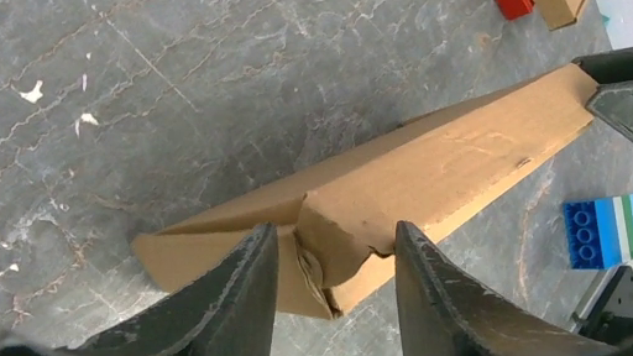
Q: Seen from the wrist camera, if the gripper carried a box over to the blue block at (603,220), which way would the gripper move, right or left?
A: right
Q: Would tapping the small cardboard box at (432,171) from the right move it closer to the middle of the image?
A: yes
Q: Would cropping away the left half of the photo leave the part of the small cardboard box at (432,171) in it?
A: yes
